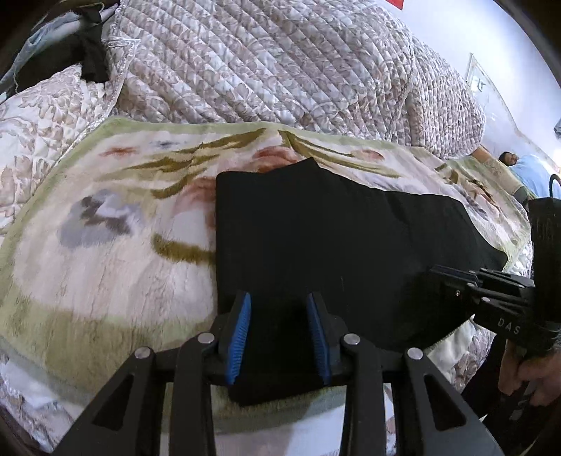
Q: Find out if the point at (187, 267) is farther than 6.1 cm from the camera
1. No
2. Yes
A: 2
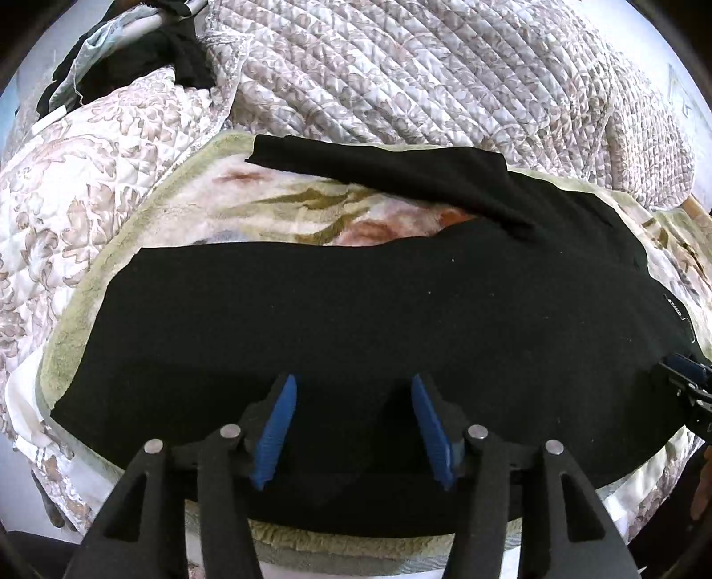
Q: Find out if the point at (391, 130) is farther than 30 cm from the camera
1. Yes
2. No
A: 1
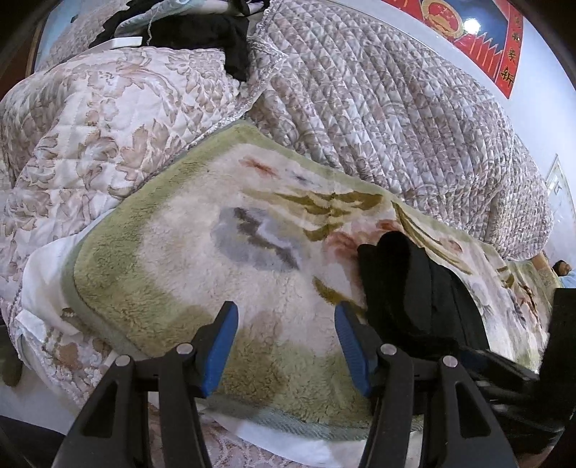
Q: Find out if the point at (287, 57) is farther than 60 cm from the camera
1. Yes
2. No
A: 2
